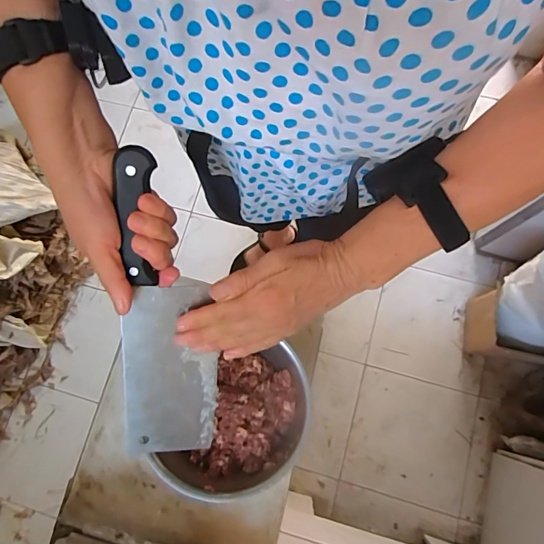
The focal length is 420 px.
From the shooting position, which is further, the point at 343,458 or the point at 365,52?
the point at 343,458

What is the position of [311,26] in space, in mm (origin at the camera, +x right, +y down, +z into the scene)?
(18, -116, 199)

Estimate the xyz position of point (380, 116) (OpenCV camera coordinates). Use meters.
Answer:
(0.061, -0.088, 0.241)

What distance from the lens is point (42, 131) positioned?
0.29m

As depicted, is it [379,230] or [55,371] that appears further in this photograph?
[55,371]

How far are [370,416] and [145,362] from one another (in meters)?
0.92

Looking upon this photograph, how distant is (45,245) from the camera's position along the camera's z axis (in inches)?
49.19

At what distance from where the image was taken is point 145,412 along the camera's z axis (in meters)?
0.40

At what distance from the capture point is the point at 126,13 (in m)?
0.23

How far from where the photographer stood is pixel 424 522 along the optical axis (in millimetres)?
1074

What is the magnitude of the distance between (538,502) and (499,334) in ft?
1.18

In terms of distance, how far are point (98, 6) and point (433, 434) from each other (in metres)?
1.20

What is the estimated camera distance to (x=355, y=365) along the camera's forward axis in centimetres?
117.5

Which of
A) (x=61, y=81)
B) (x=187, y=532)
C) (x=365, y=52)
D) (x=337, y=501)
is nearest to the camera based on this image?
(x=365, y=52)

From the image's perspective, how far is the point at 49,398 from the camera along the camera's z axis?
3.998 ft

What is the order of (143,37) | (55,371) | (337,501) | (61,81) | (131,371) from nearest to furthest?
(143,37) → (61,81) → (131,371) → (337,501) → (55,371)

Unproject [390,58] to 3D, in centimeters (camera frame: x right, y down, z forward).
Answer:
(5.5, -9.9, 19.7)

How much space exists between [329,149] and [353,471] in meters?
1.03

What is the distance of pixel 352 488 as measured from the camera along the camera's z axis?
1105 millimetres

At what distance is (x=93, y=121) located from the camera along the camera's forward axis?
12.40 inches

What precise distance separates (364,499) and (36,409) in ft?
3.19

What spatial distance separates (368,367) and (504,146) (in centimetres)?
96.9
